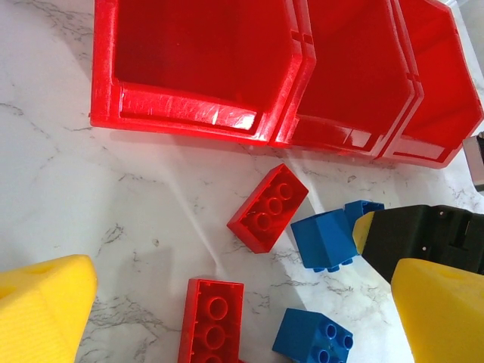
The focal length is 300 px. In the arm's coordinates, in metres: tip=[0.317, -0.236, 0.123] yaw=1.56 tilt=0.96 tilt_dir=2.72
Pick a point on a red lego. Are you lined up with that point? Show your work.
Red lego: at (262, 217)
Where the gripper would land if lowered straight down: (157, 275)
Offset right in the image: about 0.066 m
Offset up in the image: about 0.042 m
Image right, in the arm's axes = (cos(yaw), sin(yaw)) = (cos(1.56), sin(1.56)) = (0.011, 1.000)
Image up, in the arm's axes = (-sin(yaw), cos(yaw)) = (-1.000, 0.011)
Move = offset right * image right + offset up * image up = 0.066 * (0.011, 1.000) + 0.042 * (-1.000, 0.011) = (-0.041, 0.066) m
Target = tip + move = (0.317, -0.236) + (-0.041, 0.066) = (0.276, -0.170) m
Length of the move = sqrt((-0.041)^2 + 0.066^2) = 0.078 m
Lined up (within 0.02 m)? 0.078 >= 0.02, so no
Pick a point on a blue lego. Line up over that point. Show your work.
Blue lego: at (310, 338)
Where the gripper would land if lowered straight down: (157, 275)
Offset right in the image: about 0.092 m
Offset up in the image: about -0.037 m
Image right, in the arm's axes = (cos(yaw), sin(yaw)) = (cos(1.56), sin(1.56)) = (0.011, 1.000)
Image up, in the arm's axes = (-sin(yaw), cos(yaw)) = (-1.000, 0.011)
Move = offset right * image right + offset up * image up = 0.092 * (0.011, 1.000) + (-0.037) * (-1.000, 0.011) = (0.038, 0.092) m
Target = tip + move = (0.317, -0.236) + (0.038, 0.092) = (0.355, -0.144) m
Length of the move = sqrt(0.038^2 + 0.092^2) = 0.100 m
Lined up before the move (within 0.02 m)? 0.100 >= 0.02, so no
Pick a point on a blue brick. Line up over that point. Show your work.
Blue brick: at (355, 209)
Where the gripper would land if lowered straight down: (157, 275)
Offset right in the image: about 0.143 m
Offset up in the image: about 0.054 m
Image right, in the arm's axes = (cos(yaw), sin(yaw)) = (cos(1.56), sin(1.56)) = (0.011, 1.000)
Image up, in the arm's axes = (-sin(yaw), cos(yaw)) = (-1.000, 0.011)
Move = offset right * image right + offset up * image up = 0.143 * (0.011, 1.000) + 0.054 * (-1.000, 0.011) = (-0.052, 0.144) m
Target = tip + move = (0.317, -0.236) + (-0.052, 0.144) = (0.265, -0.092) m
Length of the move = sqrt((-0.052)^2 + 0.144^2) = 0.153 m
Lined up before the move (within 0.02 m)? 0.153 >= 0.02, so no
